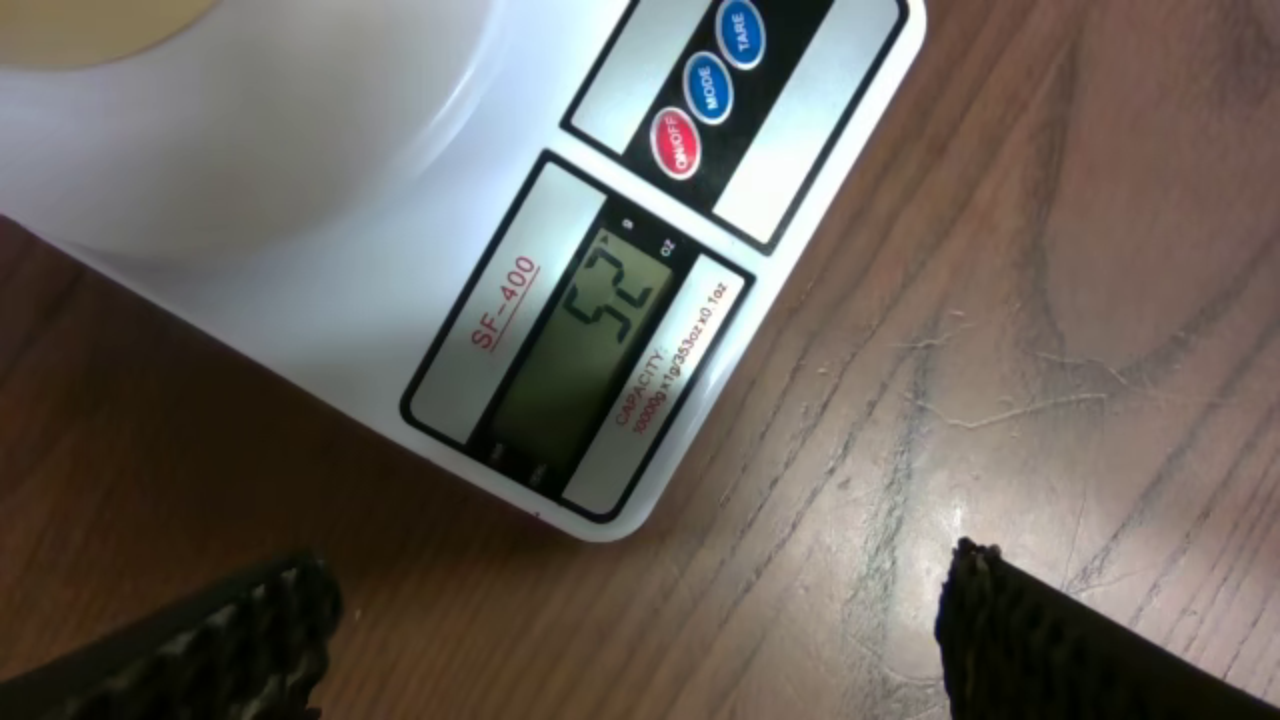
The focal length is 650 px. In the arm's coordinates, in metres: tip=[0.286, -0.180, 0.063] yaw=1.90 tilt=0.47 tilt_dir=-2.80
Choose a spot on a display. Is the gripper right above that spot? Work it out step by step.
Display: at (563, 391)
Spot straight below the gripper: (641, 508)
Offset right in the picture ≈ -0.018 m
Offset up in the picture ≈ 0.027 m
Picture right, in the arm's axes = (cos(yaw), sin(yaw)) = (cos(1.90), sin(1.90)) = (-0.323, 0.946)
Picture up, in the arm's axes = (-sin(yaw), cos(yaw)) = (-0.946, -0.323)
Move = offset right × picture right + offset up × picture up = -0.018 × (-0.323, 0.946) + 0.027 × (-0.946, -0.323) = (-0.020, -0.026) m
Goal = tip + move = (0.286, -0.180) + (-0.020, -0.026) = (0.266, -0.206) m
Distance to move = √((-0.020)² + (-0.026)²) = 0.033 m
Lined up (within 0.02 m)? 0.033 ≥ 0.02, so no
